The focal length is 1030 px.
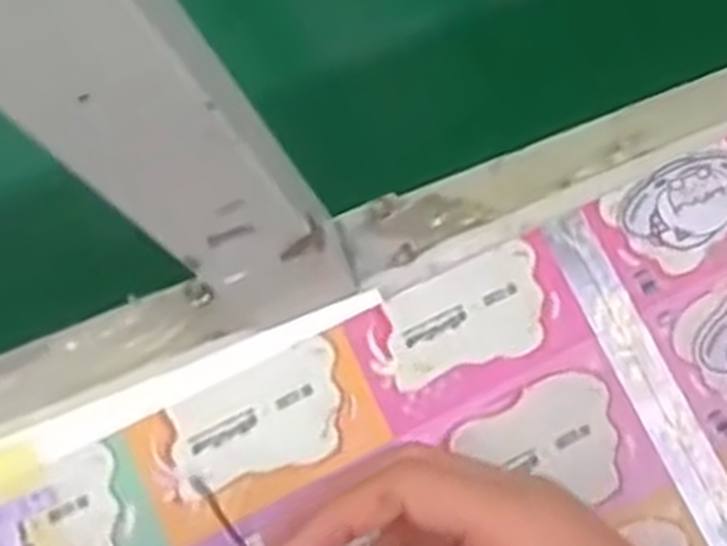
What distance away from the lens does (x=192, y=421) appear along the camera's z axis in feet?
1.446

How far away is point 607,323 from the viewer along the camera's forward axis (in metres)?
0.422

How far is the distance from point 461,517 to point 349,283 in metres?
0.157

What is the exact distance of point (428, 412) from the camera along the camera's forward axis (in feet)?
1.399

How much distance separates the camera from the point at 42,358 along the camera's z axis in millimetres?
478

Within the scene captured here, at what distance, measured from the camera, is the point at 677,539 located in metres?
0.394

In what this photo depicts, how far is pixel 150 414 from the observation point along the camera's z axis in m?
0.444

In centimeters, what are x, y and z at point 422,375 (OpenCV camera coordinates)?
(2.7, 4.2, 43.1)

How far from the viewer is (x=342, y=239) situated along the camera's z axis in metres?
0.466

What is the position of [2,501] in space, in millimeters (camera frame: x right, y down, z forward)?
(-129, 85, 444)

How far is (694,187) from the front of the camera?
431 millimetres

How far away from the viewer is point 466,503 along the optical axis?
1.025ft

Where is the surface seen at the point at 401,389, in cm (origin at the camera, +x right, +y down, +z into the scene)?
(1.8, 4.7, 43.1)
